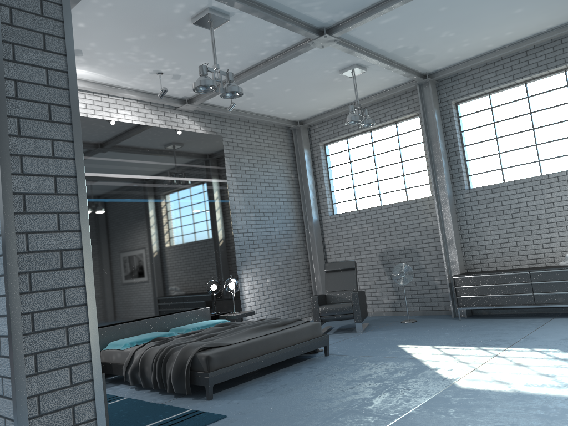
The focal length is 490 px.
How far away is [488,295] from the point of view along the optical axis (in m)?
7.25

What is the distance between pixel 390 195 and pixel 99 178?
513cm

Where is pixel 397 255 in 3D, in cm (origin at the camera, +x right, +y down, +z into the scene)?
(204, 77, 884)

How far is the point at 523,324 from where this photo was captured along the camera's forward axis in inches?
258

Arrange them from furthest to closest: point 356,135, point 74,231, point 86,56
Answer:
1. point 356,135
2. point 86,56
3. point 74,231

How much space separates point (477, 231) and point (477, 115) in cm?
190

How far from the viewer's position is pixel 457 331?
6607 millimetres

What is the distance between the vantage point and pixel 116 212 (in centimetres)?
683

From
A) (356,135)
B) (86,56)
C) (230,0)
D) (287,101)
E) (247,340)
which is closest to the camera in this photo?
(230,0)

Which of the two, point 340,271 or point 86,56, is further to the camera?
point 340,271

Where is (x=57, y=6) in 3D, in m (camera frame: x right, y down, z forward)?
(-0.92, -0.84, 2.01)

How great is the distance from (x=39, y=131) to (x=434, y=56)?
6744 mm

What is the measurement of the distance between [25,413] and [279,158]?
8327 mm

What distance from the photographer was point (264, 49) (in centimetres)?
646

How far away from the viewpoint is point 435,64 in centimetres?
775

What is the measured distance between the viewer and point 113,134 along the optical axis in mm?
6988

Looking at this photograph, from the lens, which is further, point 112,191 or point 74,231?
point 112,191

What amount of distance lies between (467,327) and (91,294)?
19.9 feet

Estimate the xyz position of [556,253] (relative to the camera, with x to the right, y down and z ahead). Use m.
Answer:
(3.95, 0.58, 7.13)

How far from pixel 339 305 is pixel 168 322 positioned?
8.45 ft

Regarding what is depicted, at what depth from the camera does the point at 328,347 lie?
6074mm

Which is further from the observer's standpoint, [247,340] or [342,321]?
[342,321]

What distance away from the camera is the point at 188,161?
7905 mm
